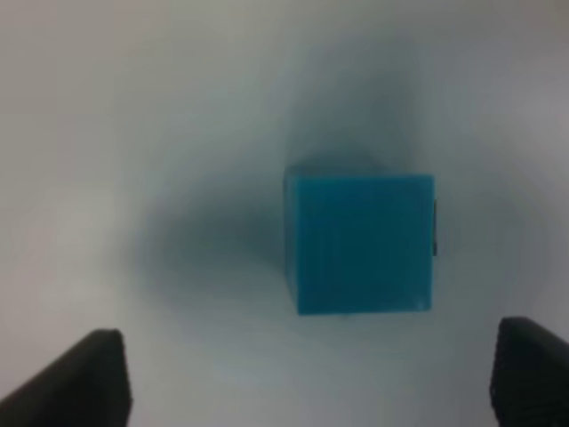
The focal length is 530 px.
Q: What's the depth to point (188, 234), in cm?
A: approximately 18.6 cm
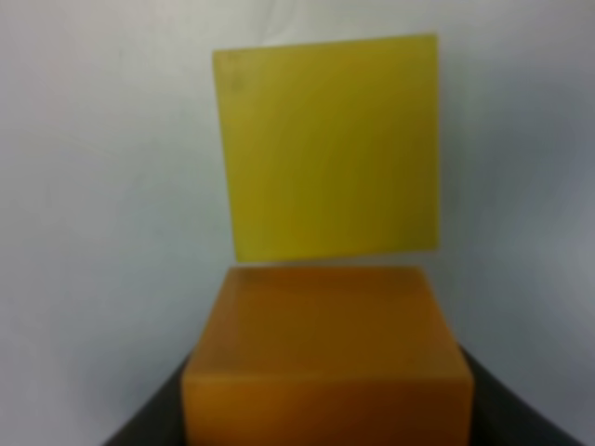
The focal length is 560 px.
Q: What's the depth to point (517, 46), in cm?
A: approximately 14.1 cm
